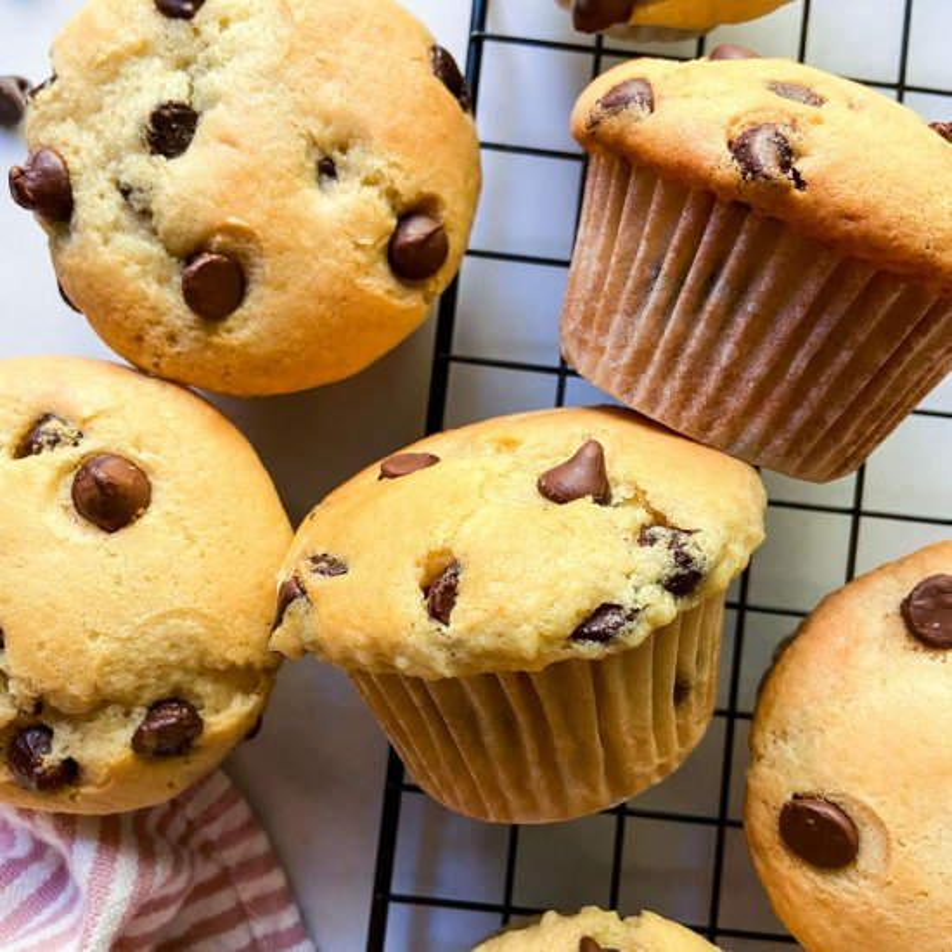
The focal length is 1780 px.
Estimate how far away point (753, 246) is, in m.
0.255
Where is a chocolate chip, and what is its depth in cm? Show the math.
Location: (819, 831)
Endpoints: (784, 805), (854, 859)
Size in the image = √((854 - 784)² + (859 - 805)²) = 88 px
Actual size ≈ 1.3 cm
Depth = focal length × actual size / size in the image = 1780 × 1.3 / 88 = 26.3 cm
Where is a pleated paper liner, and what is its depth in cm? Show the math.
Location: (554, 726)
Endpoints: (402, 757), (714, 691)
Size in the image = √((714 - 402)² + (757 - 691)²) = 319 px
Actual size ≈ 4.7 cm
Depth = focal length × actual size / size in the image = 1780 × 4.7 / 319 = 26.2 cm
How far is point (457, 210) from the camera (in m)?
0.282
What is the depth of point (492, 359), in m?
0.321
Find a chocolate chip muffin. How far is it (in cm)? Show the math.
Location: (528, 603)
Endpoints: (276, 648), (746, 561)
Size in the image = √((746 - 276)² + (648 - 561)²) = 478 px
Actual size ≈ 6.8 cm
Depth = focal length × actual size / size in the image = 1780 × 6.8 / 478 = 25.3 cm
